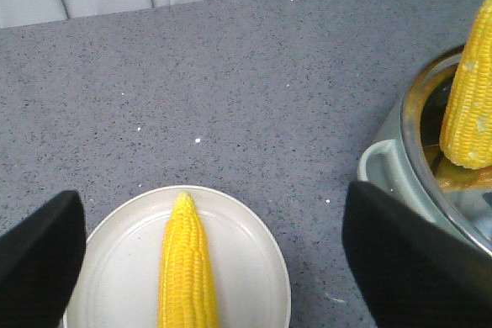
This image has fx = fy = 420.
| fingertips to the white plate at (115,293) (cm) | 30.8 |
